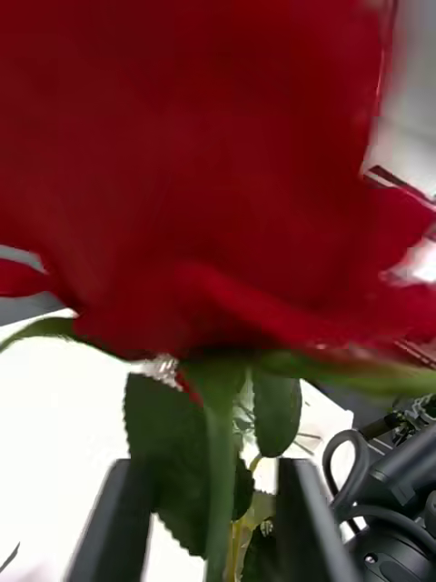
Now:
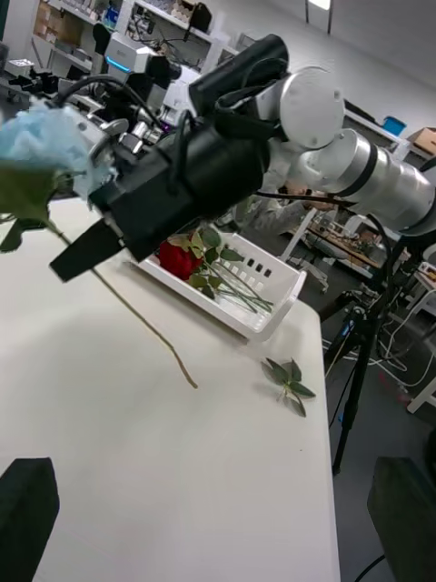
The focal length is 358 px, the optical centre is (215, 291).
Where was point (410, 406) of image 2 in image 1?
out of view
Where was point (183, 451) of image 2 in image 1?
out of view
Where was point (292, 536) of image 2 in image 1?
out of view
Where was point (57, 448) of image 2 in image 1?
out of view
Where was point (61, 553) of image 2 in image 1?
out of view
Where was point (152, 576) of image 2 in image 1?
out of view
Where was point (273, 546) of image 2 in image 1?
out of view
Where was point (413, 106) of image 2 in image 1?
out of view
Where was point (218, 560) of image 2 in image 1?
out of view
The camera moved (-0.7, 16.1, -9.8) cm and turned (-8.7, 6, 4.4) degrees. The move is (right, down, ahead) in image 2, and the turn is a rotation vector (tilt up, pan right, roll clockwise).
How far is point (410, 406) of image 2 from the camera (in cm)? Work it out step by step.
In image 1: out of view, so can't triangulate
Estimated depth ≈ 252.5 cm
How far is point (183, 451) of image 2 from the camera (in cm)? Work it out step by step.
In image 1: out of view, so can't triangulate
Estimated depth ≈ 41.1 cm
